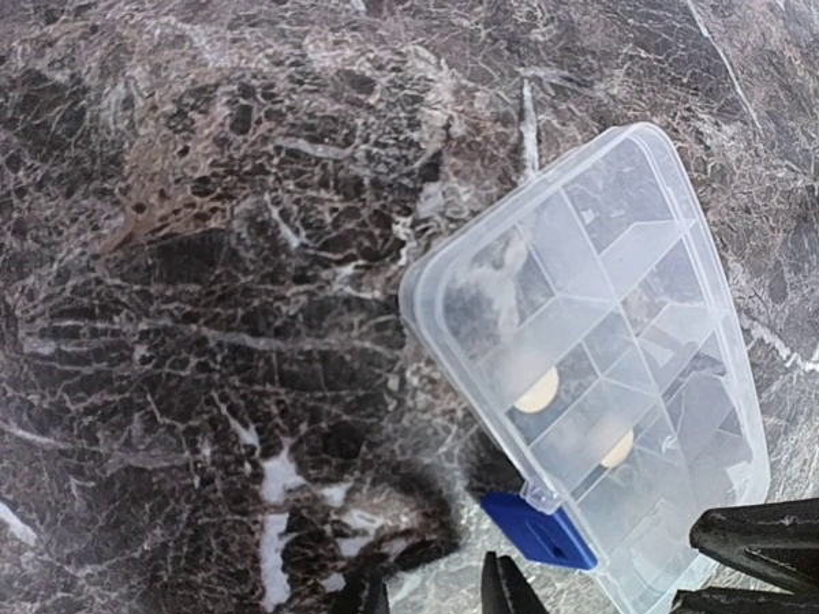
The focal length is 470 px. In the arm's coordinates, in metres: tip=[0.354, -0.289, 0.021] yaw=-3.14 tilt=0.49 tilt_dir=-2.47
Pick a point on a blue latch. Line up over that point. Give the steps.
Blue latch: at (539, 530)
Going straight down, the gripper lands at: (424, 561)
Error right in the picture: about 0.021 m
Error up in the picture: about 0.011 m
Picture right, in the arm's axes = (cos(yaw), sin(yaw)) = (cos(-3.14), sin(-3.14)) = (-1.000, -0.002)
Picture up, in the arm's axes = (-sin(yaw), cos(yaw)) = (0.002, -1.000)
Move = error right * picture right + error up * picture up = 0.021 * (-1.000, -0.002) + 0.011 * (0.002, -1.000) = (-0.021, -0.011) m
Target = tip + move = (0.354, -0.289) + (-0.021, -0.011) = (0.333, -0.300) m
Length of the move = sqrt((-0.021)^2 + (-0.011)^2) = 0.024 m
Lined up before the move (within 0.02 m)? 0.024 >= 0.02, so no
